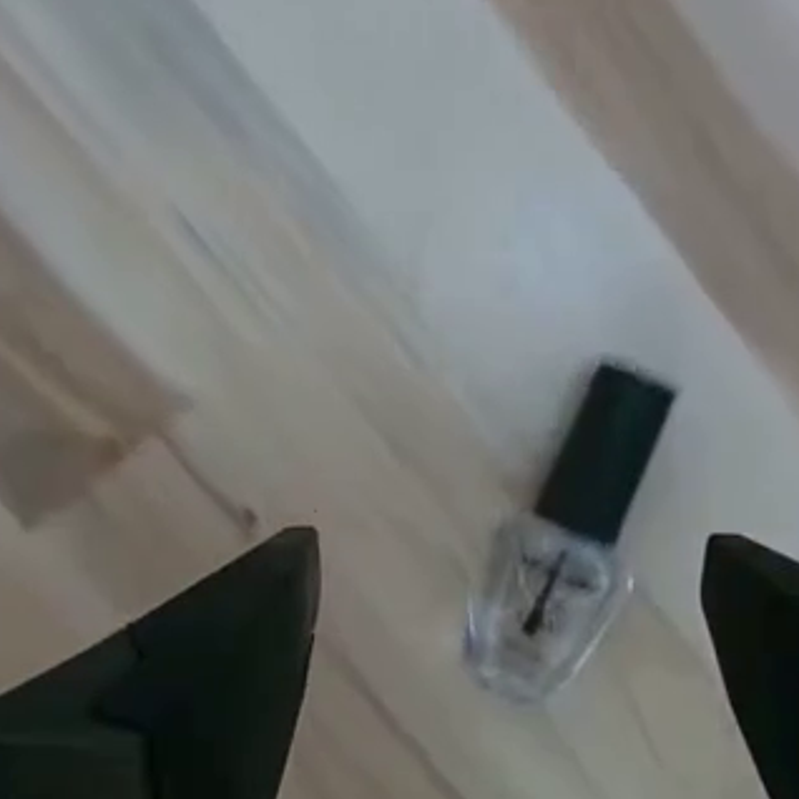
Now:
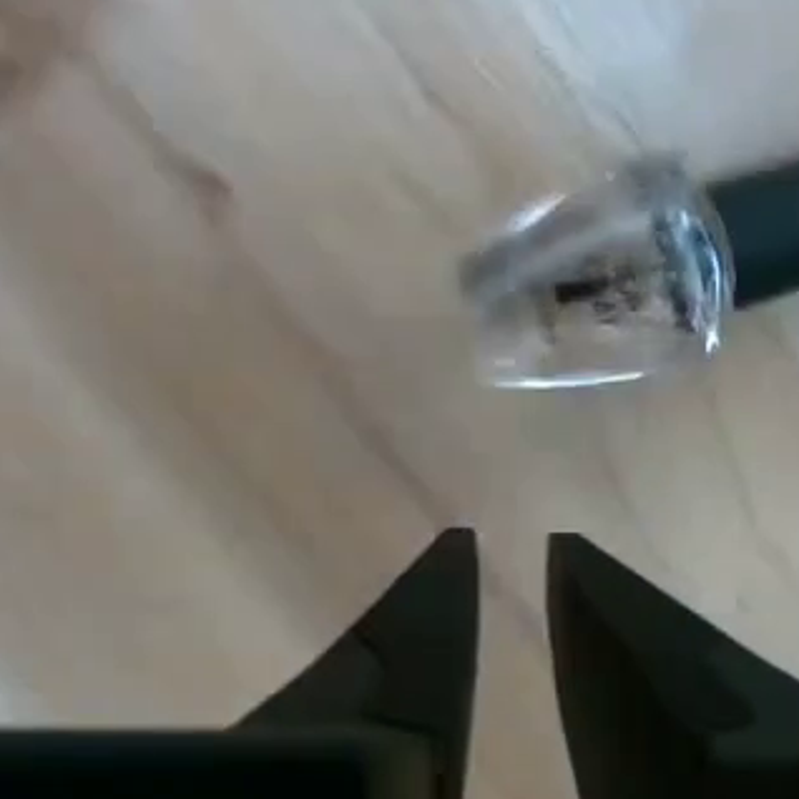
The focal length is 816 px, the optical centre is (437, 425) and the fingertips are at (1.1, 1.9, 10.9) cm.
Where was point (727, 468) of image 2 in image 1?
[638, 731]
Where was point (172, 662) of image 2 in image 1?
out of view
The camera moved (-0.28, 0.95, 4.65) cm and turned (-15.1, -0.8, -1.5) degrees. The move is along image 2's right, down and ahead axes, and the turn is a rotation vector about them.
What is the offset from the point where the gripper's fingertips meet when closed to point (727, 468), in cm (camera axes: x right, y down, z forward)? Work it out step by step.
In image 1: (638, 731)
Lens distortion: small
With the camera's turn undone = (638, 731) rotated by (15.1, 0.8, 1.5) degrees = (633, 508)
Disparity in x = 633 − 727 = -94 px
Pixels from centre = 633 − 437 = 196 px
Depth = (focal length × move right − pixels from centre × move ahead) / disparity = (816 × (-0.28) − 196 × 4.65) / (-94) = (-228.48 − 911.4) / (-94) = -1139.88 / (-94) = 12.1 cm
Right of the camera = (x − centre x) × depth / focal length = (727 − 437) × 12.1 / 816 = 4.3 cm
Down from the camera = (y − centre y) × depth / focal length = (468 − 425) × 12.1 / 816 = 0.6 cm
From the fingertips = (right, down, depth) − fingertips = (4.3, 0.6, 12.1) − (1.1, 1.9, 10.9) = (3.2, -1.3, 1.2) cm
Between the fingers? no
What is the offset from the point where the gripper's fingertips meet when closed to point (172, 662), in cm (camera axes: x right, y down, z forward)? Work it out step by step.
In image 1: out of view, so can't triangulate
Depth by eye ≈ 13.6 cm
Right of the camera = (x − centre x) × depth / focal length = (172 − 437) × 13.6 / 816 = -4.4 cm
Down from the camera = (y − centre y) × depth / focal length = (662 − 425) × 13.6 / 816 = 3.9 cm
From the fingertips = (right, down, depth) − fingertips = (-4.4, 3.9, 13.6) − (1.1, 1.9, 10.9) = (-5.5, 2.0, 2.7) cm
Between the fingers? no
